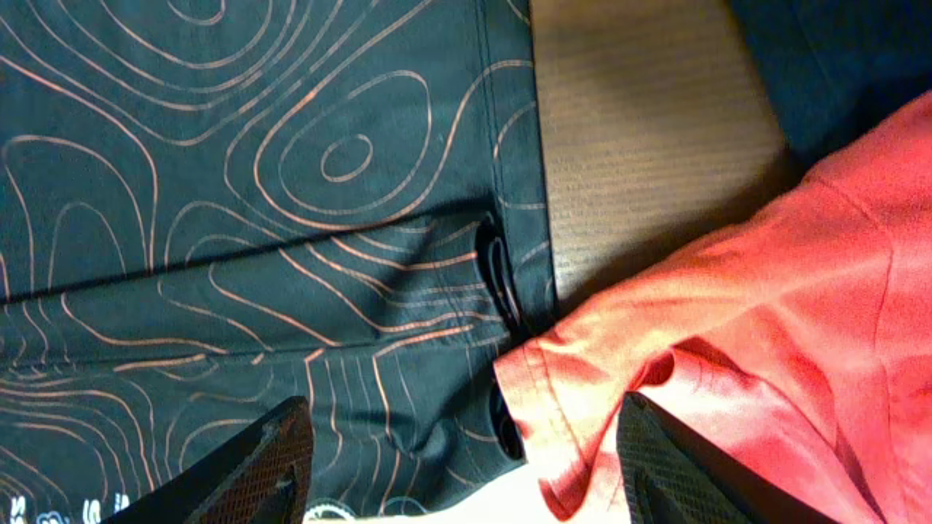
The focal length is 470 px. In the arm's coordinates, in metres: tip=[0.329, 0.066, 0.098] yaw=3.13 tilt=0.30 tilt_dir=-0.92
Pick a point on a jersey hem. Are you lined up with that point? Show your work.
Jersey hem: pixel (293, 219)
Where the gripper would land: (511, 293)
Gap right in the picture ≈ -0.099 m
Gap up in the picture ≈ 0.029 m
Picture right, in the arm's axes = (cos(yaw), sin(yaw)) = (cos(3.13), sin(3.13)) = (-1.000, 0.012)
Picture up, in the arm's axes = (-sin(yaw), cos(yaw)) = (-0.012, -1.000)
Move = gap right × picture right + gap up × picture up = -0.099 × (-1.000, 0.012) + 0.029 × (-0.012, -1.000) = (0.099, -0.030) m
Goal = tip + move = (0.329, 0.066) + (0.099, -0.030) = (0.428, 0.036) m
Length of the move = √(0.099² + (-0.030)²) = 0.103 m
Lined up (within 0.02 m)? 0.103 ≥ 0.02, so no
